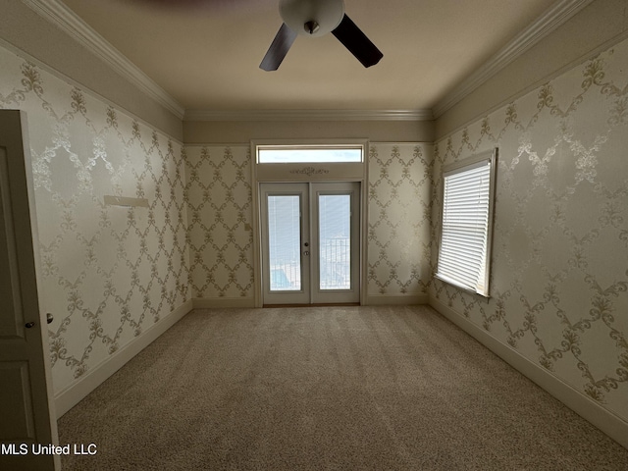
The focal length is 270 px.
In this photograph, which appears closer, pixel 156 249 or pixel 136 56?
pixel 136 56

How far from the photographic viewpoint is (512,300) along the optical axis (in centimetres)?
240

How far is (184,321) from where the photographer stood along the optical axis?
139 inches

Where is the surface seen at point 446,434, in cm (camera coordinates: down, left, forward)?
(125, -83, 167)

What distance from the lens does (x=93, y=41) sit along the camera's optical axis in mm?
2145

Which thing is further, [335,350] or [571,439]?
[335,350]

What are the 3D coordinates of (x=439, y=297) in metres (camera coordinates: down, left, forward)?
(0.87, -1.75, 3.73)

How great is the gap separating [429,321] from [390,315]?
0.50m

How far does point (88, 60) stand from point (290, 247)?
115 inches

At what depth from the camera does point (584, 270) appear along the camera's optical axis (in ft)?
5.83

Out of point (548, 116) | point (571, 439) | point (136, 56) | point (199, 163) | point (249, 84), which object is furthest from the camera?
point (199, 163)

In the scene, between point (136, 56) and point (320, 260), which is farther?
point (320, 260)

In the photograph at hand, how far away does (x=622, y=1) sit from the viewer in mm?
1562

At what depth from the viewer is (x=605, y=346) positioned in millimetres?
1667

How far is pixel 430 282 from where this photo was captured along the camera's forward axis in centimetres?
401

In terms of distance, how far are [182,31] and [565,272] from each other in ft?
11.2

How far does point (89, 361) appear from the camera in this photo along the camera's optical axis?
214 cm

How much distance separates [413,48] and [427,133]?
171 cm

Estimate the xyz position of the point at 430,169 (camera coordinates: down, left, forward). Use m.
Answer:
(-0.97, -1.71, 3.92)

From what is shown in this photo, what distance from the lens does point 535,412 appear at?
1843mm

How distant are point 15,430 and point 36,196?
1.34m

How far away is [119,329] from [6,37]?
2.24 metres

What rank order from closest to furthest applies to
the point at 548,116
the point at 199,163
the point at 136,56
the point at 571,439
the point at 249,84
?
the point at 571,439, the point at 548,116, the point at 136,56, the point at 249,84, the point at 199,163
